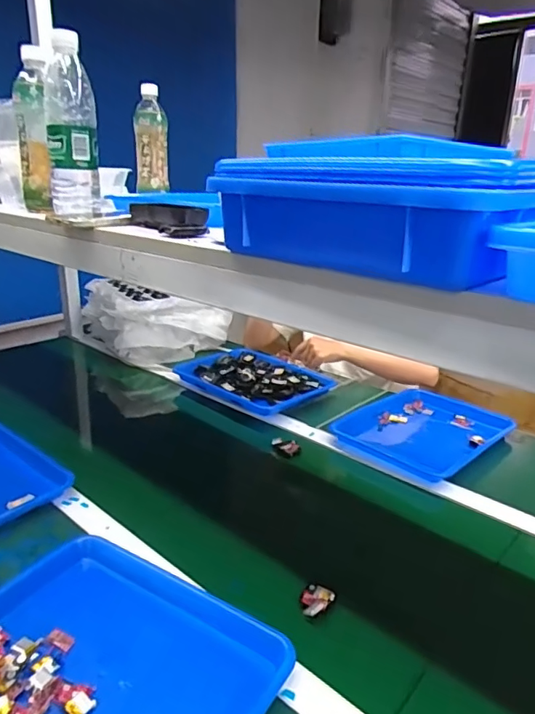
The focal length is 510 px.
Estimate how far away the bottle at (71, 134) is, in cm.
67.5
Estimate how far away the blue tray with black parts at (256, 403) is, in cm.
123.2
